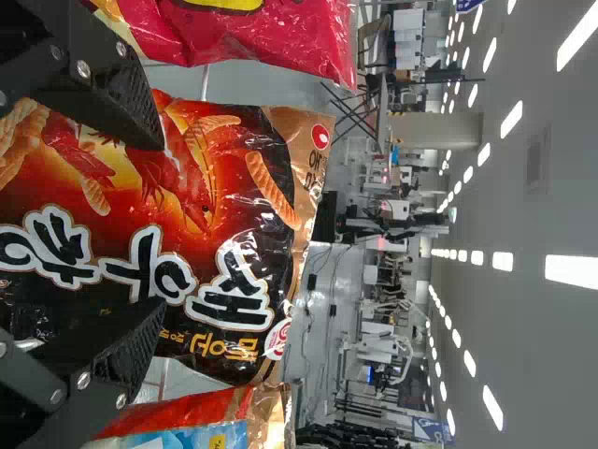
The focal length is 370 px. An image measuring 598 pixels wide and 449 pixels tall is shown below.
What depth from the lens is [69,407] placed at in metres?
0.097

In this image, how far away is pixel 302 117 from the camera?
0.702 feet

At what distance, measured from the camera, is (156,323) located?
15.3cm

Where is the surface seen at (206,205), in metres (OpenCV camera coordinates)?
(-0.048, -0.008, 0.182)

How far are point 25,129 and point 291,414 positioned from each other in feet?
0.628

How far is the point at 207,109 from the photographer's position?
19.5 cm

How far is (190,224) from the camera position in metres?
0.179

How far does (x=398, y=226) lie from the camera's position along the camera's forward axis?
4.218 meters

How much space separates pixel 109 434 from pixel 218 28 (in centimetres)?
21.2

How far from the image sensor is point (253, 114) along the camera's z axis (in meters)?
0.204

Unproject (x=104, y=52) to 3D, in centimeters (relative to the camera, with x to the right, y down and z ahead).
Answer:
(-6.4, -5.5, 11.7)

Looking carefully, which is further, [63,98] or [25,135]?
[25,135]

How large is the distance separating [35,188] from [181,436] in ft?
0.446

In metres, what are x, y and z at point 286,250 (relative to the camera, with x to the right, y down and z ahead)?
(-0.009, 0.015, 0.199)

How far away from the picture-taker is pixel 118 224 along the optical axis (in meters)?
0.171

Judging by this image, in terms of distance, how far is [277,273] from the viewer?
0.196 meters

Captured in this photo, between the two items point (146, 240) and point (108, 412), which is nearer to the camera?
point (108, 412)

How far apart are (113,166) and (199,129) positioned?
1.76 inches

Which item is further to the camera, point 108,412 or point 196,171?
point 196,171

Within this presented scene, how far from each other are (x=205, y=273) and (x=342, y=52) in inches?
5.61
